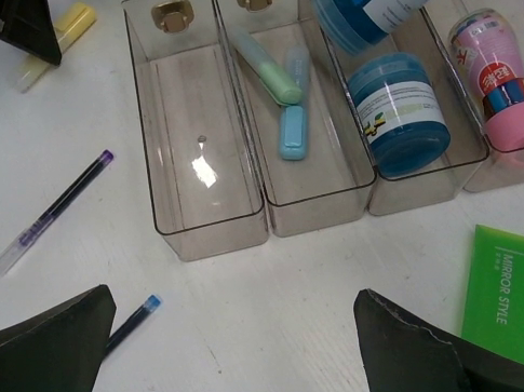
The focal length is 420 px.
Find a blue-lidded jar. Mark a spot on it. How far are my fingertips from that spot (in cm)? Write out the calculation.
Where the fingertips would meet: pixel (233, 299), depth: about 14.9 cm
Blue-lidded jar: pixel (391, 90), depth: about 30.4 cm
Forward = object depth - fingertip depth = 30.4 - 14.9 = 15.5 cm
Right of the fingertips: about 10.8 cm
Down from the fingertips: about -13.4 cm
Straight-line distance = sqrt(forward^2 + right^2 + down^2) = sqrt(15.5^2 + 10.8^2 + (-13.4)^2) = 23.2 cm
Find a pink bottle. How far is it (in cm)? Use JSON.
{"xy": [486, 57], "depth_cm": 33.3}
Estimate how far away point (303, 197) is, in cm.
35.4
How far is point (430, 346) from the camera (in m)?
0.093
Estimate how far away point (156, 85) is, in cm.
41.3
